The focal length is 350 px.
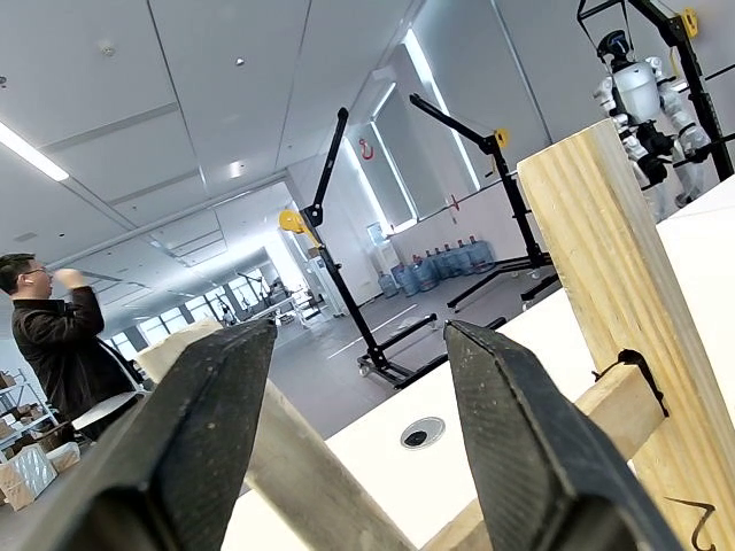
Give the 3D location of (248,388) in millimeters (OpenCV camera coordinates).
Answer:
(-27, 20, 78)

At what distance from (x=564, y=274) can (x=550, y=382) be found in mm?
98

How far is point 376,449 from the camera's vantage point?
42.7cm

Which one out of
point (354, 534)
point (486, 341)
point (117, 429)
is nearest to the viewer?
point (117, 429)

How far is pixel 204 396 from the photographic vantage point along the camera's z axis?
6.0 centimetres

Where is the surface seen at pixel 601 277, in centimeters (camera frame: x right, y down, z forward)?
(9.1, -0.9, 13.6)

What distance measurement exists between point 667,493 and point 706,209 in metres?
0.771

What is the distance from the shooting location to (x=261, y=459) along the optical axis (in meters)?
0.103

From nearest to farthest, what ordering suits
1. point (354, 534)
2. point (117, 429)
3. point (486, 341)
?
point (117, 429) < point (486, 341) < point (354, 534)

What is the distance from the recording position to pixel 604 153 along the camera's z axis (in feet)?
0.413

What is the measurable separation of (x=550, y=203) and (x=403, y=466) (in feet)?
1.056

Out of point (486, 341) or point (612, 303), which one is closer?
point (486, 341)

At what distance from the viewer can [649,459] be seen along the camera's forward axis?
0.143m

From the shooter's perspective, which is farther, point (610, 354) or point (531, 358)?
point (610, 354)

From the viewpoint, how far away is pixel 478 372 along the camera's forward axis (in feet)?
0.253

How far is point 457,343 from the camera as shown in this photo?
9.0 cm

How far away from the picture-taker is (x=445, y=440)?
15.09 inches

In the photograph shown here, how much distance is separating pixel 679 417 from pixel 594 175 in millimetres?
98

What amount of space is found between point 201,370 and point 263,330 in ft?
0.079

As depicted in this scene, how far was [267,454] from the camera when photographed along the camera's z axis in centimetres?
10.4

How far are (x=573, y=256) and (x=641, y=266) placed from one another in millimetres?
22

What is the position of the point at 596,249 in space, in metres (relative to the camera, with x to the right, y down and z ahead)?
(0.088, -0.019, 0.134)
